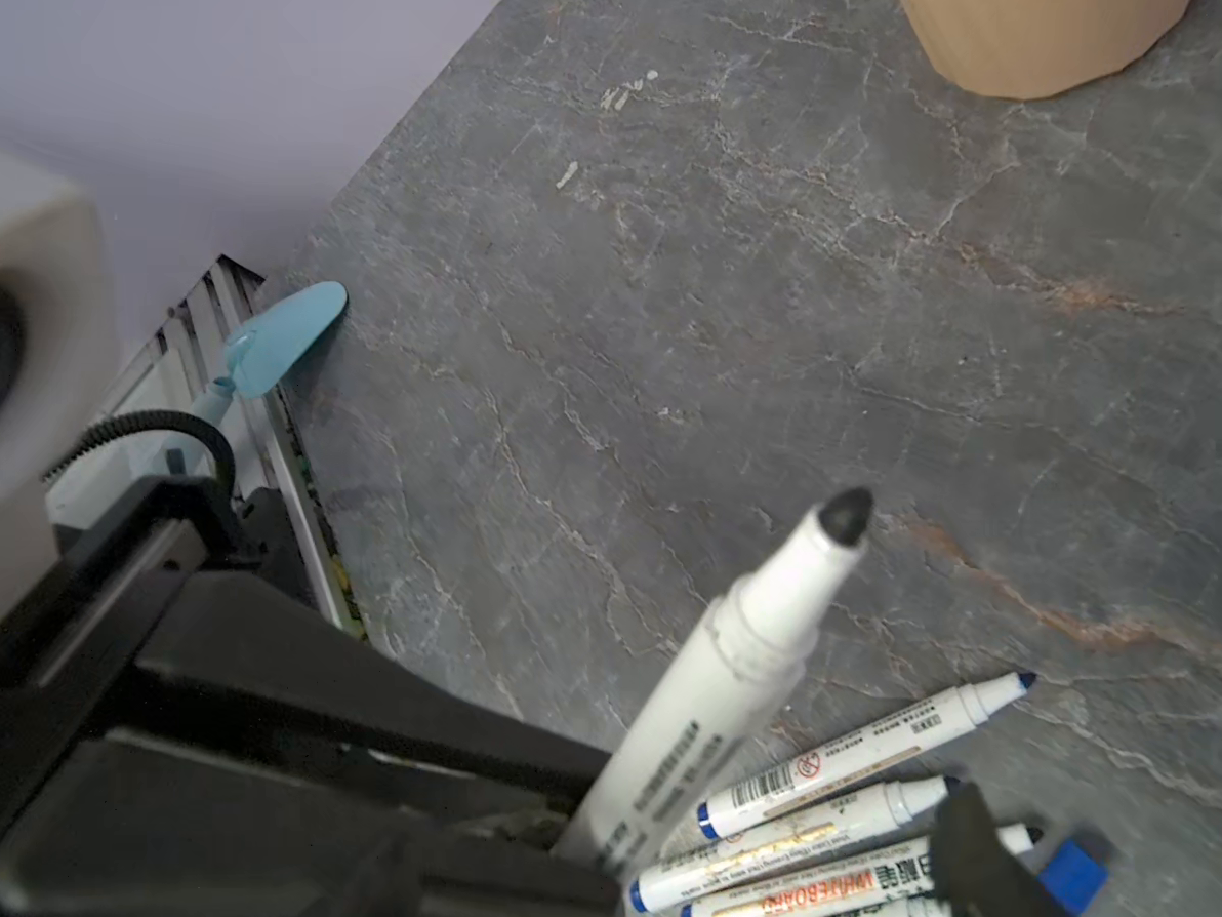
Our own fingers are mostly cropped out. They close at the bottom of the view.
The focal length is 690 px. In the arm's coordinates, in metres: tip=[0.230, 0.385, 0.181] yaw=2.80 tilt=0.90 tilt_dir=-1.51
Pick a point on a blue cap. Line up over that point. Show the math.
Blue cap: pixel (1071, 872)
Going straight down, the gripper lands at: (888, 782)
Offset right in the image ≈ 0.050 m
Offset up in the image ≈ -0.021 m
Image right, in the arm's axes = (cos(yaw), sin(yaw)) = (cos(2.80), sin(2.80)) = (-0.942, 0.335)
Image up, in the arm's axes = (-sin(yaw), cos(yaw)) = (-0.335, -0.942)
Move = offset right × image right + offset up × image up = 0.050 × (-0.942, 0.335) + (-0.021) × (-0.335, -0.942) = (-0.040, 0.037) m
Target = tip + move = (0.230, 0.385) + (-0.040, 0.037) = (0.190, 0.422) m
Distance to move = √((-0.040)² + 0.037²) = 0.054 m
Lined up before moving (within 0.02 m)? 0.054 ≥ 0.02, so no
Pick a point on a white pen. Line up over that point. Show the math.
White pen: pixel (921, 727)
Going straight down, the gripper lands at: (888, 782)
Offset right in the image ≈ 0.012 m
Offset up in the image ≈ 0.016 m
Image right, in the arm's axes = (cos(yaw), sin(yaw)) = (cos(2.80), sin(2.80)) = (-0.942, 0.335)
Image up, in the arm's axes = (-sin(yaw), cos(yaw)) = (-0.335, -0.942)
Move = offset right × image right + offset up × image up = 0.012 × (-0.942, 0.335) + 0.016 × (-0.335, -0.942) = (-0.017, -0.011) m
Target = tip + move = (0.230, 0.385) + (-0.017, -0.011) = (0.213, 0.374) m
Distance to move = √((-0.017)² + (-0.011)²) = 0.02025 m
Lined up before moving (within 0.02 m)? 0.02025 ≥ 0.02, so no
